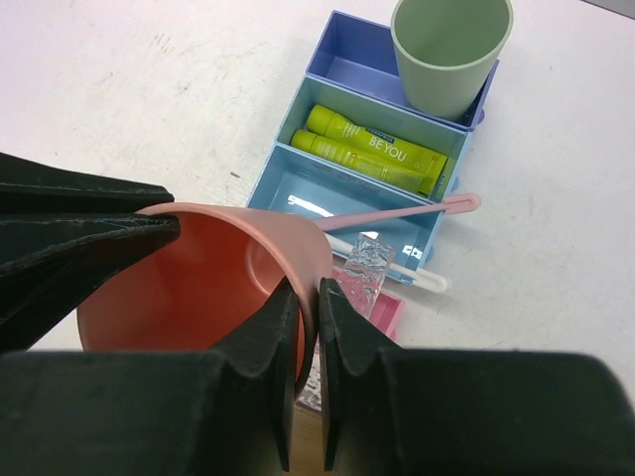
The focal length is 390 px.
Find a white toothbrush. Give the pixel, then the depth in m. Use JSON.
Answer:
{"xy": [412, 274], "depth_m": 0.330}

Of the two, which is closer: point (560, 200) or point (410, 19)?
point (410, 19)

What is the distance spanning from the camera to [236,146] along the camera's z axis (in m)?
0.443

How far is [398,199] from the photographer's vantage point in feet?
1.202

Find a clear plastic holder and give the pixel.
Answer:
(364, 270)

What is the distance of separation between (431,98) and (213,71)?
264mm

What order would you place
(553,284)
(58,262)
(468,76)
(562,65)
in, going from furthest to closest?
1. (562,65)
2. (553,284)
3. (468,76)
4. (58,262)

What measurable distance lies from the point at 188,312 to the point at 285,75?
346 millimetres

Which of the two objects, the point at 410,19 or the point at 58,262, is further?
the point at 410,19

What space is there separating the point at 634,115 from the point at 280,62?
39.5 centimetres

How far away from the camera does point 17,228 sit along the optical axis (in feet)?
0.304

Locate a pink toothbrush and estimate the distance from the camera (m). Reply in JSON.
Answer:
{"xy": [397, 214], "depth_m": 0.355}

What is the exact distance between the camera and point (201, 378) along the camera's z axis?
0.107ft

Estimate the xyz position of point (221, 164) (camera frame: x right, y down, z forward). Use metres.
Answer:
(-0.106, -0.082, 0.442)

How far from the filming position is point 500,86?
0.433 m

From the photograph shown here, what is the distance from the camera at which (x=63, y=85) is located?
0.470 meters

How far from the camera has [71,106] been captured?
1.526ft

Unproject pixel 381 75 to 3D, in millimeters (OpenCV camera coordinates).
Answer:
(74, -181, 438)

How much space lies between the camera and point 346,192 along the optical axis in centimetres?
41.9

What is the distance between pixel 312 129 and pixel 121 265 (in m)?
0.311

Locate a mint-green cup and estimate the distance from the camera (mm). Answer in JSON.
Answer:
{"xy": [450, 50], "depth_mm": 361}
